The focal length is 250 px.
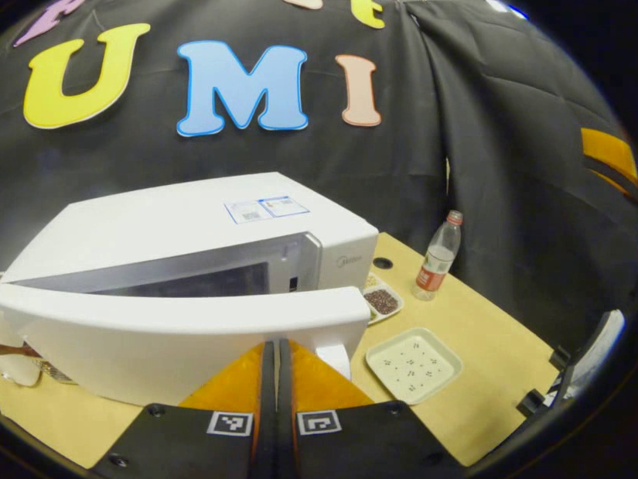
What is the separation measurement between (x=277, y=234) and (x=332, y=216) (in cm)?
7.7

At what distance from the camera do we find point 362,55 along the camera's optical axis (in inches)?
24.07

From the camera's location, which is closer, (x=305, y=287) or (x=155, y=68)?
(x=305, y=287)

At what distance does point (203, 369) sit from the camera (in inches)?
5.00

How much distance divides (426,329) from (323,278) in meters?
0.33

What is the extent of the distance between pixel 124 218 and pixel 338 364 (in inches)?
11.20

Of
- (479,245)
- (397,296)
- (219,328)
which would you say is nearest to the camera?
(219,328)

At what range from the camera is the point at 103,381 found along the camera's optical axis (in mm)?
108

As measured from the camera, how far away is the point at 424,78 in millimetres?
712

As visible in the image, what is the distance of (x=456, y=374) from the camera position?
0.33 m

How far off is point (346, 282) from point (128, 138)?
554mm

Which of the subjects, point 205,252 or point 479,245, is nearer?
point 205,252

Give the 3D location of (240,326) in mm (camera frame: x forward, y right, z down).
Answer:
(122, -41, 55)

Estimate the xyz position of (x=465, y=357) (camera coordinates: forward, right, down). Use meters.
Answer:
(0.370, 0.302, 0.257)

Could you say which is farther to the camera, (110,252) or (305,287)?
(305,287)

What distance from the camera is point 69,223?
0.20 metres

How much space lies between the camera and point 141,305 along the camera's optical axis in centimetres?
11.5

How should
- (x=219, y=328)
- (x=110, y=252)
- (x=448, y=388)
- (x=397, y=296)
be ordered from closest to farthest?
(x=219, y=328), (x=110, y=252), (x=448, y=388), (x=397, y=296)

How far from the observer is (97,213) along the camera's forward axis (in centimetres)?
23.1

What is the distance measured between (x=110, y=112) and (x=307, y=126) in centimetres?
53.0

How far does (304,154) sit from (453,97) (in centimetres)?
67.1

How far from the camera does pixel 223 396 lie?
3.04 inches

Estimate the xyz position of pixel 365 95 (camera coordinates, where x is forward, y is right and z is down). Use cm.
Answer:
(68.5, 17.8, -53.5)
